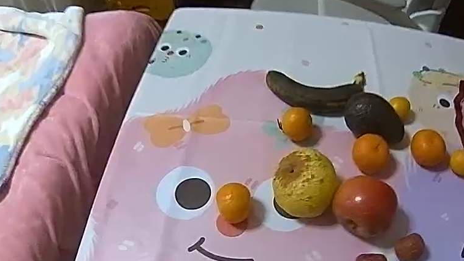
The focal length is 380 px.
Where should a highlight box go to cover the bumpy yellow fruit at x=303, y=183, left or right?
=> Right
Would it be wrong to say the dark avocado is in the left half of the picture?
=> Yes
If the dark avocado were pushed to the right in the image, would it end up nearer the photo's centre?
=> No
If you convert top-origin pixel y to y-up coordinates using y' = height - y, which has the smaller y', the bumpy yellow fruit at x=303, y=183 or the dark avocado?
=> The bumpy yellow fruit
